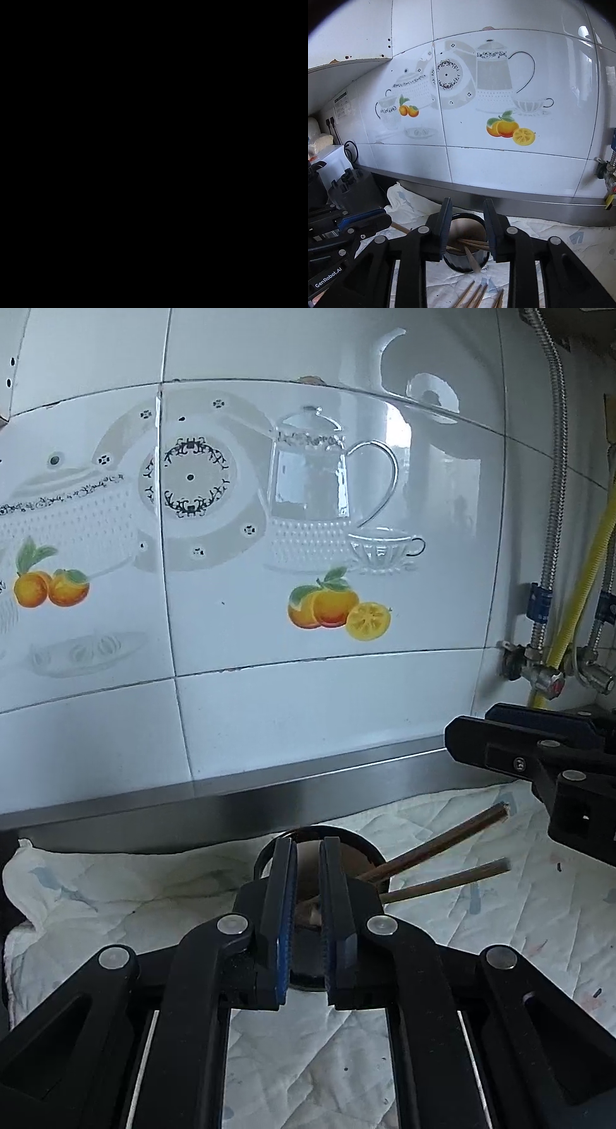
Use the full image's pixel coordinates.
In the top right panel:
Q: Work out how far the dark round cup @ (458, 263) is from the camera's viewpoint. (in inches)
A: The camera is 9.1 in from the dark round cup @ (458, 263).
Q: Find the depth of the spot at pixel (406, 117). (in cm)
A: Estimated at 34.5 cm.
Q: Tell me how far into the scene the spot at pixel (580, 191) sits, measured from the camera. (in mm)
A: I'd estimate 259 mm.
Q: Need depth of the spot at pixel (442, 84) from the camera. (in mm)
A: Depth: 276 mm.
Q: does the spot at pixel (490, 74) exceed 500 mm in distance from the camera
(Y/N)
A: N.
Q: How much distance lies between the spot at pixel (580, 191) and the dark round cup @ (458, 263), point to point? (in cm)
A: It comes to 32.7 cm.
